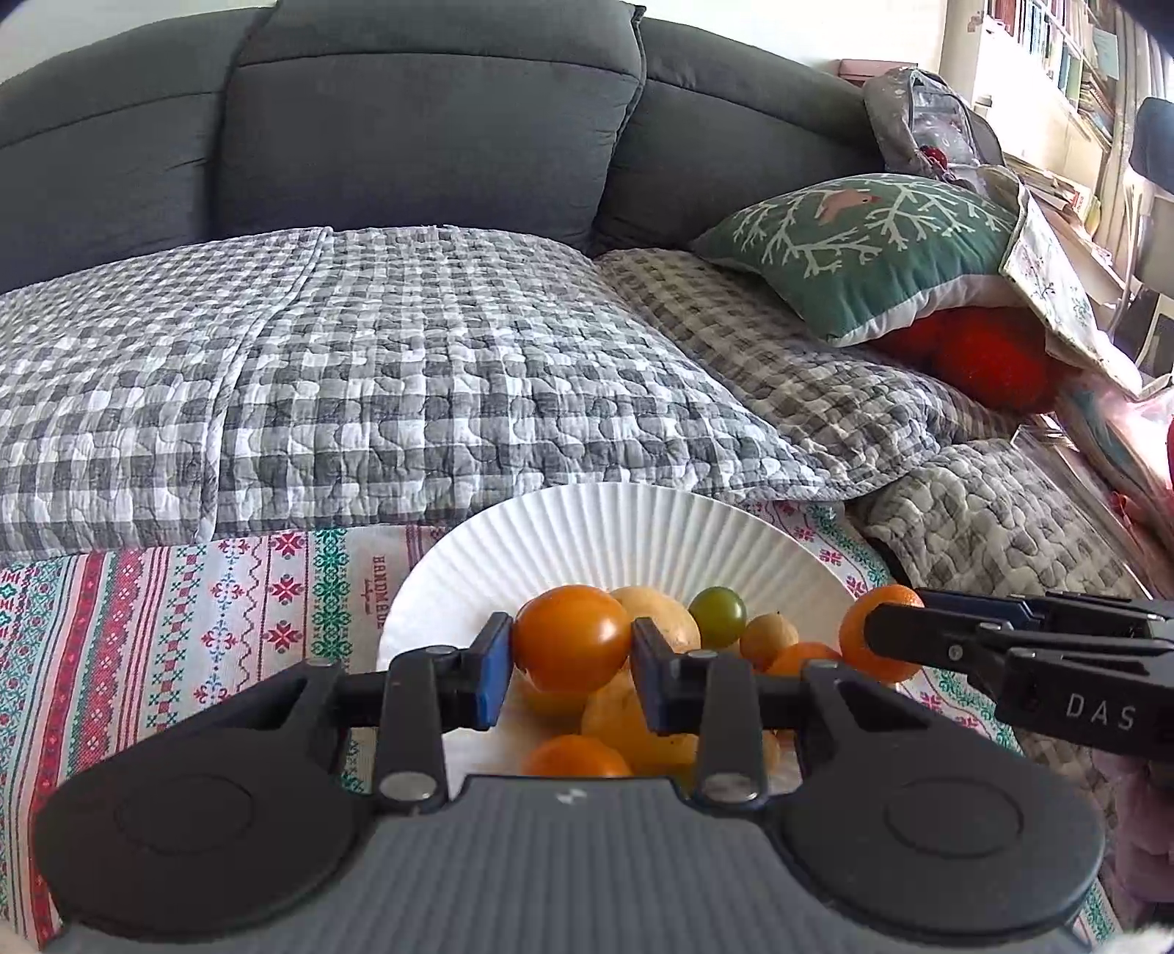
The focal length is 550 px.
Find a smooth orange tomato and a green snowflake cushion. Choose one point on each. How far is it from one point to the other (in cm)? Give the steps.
Smooth orange tomato: pixel (572, 634), depth ≈ 14.0 cm
Green snowflake cushion: pixel (866, 256), depth ≈ 39.3 cm
Gap across the image ≈ 35.9 cm
Depth gap = 39.3 - 14.0 = 25.3 cm
Straight-line distance = sqrt(gap across the image^2 + depth gap^2) = sqrt(35.9^2 + 25.3^2) = 43.9 cm
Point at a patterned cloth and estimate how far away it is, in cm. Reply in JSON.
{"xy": [124, 643], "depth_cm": 19.3}
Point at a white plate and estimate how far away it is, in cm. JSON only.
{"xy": [601, 534], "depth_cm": 26.7}
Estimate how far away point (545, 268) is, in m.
0.556
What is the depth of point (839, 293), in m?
0.401
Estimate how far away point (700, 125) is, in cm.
66.3
